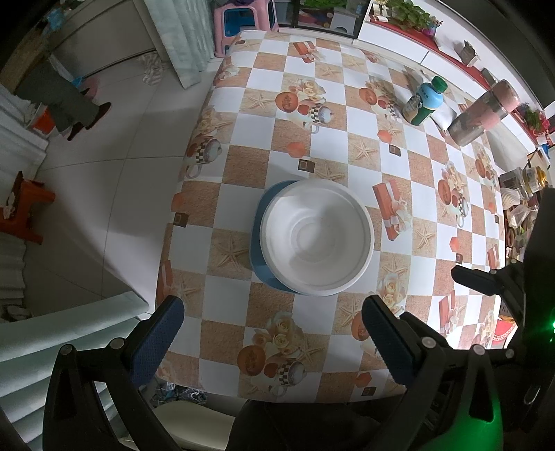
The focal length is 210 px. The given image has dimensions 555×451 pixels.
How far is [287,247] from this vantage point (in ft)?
0.874

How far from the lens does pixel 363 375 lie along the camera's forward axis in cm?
27.0

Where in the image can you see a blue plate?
(255, 244)

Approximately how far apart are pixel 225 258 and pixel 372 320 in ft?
0.733

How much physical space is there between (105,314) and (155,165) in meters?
0.706

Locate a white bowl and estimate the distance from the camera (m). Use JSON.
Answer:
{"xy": [316, 238], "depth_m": 0.272}

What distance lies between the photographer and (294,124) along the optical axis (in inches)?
12.47

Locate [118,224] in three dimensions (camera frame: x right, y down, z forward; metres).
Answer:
(-0.754, -0.060, 0.843)

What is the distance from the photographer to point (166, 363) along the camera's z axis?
0.264 meters

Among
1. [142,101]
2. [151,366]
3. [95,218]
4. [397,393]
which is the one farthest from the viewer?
[142,101]

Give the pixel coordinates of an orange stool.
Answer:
(24, 212)

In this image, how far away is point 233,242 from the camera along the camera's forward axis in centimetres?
29.0

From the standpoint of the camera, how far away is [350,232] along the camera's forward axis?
0.255 m

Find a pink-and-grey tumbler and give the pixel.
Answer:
(480, 113)

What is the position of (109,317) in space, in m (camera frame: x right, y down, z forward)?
(-0.579, 0.289, 0.554)

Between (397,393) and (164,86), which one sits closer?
(397,393)

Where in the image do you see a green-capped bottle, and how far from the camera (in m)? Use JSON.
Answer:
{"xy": [424, 101], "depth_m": 0.253}

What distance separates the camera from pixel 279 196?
0.765 ft

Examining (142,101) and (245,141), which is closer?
(245,141)

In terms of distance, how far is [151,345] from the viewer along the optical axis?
75 millimetres

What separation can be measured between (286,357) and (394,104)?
0.518m

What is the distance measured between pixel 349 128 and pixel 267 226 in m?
0.241
